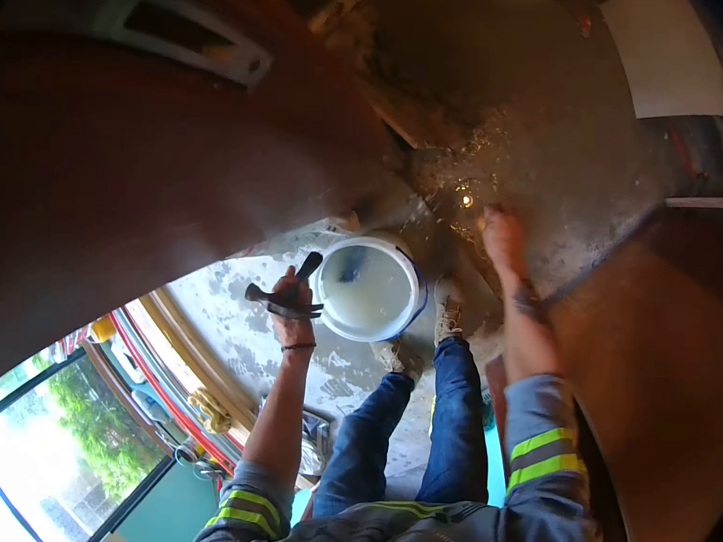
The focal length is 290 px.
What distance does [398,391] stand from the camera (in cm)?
83.9

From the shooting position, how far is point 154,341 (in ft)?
4.244

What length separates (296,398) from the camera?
441mm

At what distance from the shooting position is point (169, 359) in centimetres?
130.6

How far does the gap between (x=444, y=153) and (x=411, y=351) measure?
0.731 metres

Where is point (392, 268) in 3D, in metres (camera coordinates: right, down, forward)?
(0.086, -0.006, 0.797)

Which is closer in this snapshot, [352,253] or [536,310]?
[536,310]

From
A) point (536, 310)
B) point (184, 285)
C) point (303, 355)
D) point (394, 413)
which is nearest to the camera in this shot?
point (536, 310)

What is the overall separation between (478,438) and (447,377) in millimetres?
218

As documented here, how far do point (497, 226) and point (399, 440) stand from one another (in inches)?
46.57

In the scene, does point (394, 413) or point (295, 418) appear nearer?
point (295, 418)

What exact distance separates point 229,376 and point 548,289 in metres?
1.583

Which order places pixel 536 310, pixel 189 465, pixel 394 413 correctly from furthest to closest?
pixel 189 465 > pixel 394 413 > pixel 536 310

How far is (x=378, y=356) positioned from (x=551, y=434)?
0.886 meters

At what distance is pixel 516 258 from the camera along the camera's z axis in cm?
47.5

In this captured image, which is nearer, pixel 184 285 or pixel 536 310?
pixel 536 310

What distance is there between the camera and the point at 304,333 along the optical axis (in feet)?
1.567

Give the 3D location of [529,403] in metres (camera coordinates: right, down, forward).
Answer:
(0.205, 0.157, 0.281)

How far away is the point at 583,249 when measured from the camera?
2.923 feet

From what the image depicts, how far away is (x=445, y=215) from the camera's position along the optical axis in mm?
1001

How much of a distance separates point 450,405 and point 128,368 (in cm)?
210.7

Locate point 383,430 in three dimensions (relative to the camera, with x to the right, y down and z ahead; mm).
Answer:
(63, 414, 675)

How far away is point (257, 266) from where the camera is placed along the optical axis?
1144 mm
